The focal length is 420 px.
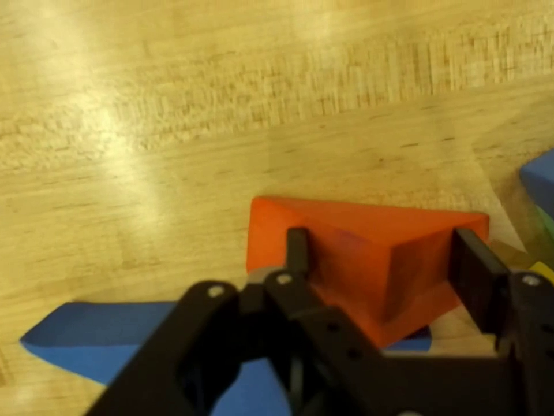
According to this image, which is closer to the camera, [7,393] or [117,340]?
[117,340]

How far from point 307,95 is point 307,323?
0.111 m

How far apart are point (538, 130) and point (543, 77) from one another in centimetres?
2.1

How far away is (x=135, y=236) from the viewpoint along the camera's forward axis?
20.3 cm

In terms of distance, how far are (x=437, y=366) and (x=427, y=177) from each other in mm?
106

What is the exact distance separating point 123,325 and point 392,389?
0.145 meters

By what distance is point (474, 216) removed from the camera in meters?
0.173

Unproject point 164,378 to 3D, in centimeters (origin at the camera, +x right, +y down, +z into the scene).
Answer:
(-2.2, 3.4, 8.5)

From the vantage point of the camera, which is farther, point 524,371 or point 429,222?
point 429,222

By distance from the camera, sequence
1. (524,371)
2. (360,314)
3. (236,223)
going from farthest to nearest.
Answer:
1. (236,223)
2. (360,314)
3. (524,371)

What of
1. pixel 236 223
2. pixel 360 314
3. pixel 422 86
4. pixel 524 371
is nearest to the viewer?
pixel 524 371

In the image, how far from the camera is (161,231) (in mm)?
201

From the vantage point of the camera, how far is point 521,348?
8.5 cm

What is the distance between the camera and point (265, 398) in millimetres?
166

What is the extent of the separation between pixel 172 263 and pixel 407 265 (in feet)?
0.364

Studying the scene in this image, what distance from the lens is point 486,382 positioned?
0.276 ft

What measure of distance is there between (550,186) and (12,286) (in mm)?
242

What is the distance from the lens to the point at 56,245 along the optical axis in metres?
0.209

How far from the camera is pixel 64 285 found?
0.701 ft

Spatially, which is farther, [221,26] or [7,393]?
[7,393]

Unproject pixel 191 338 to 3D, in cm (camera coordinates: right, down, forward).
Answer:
(-1.9, 2.9, 9.6)

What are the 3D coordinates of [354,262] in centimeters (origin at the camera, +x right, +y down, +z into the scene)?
(2.8, 1.9, 14.9)

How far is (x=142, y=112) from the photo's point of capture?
188 mm
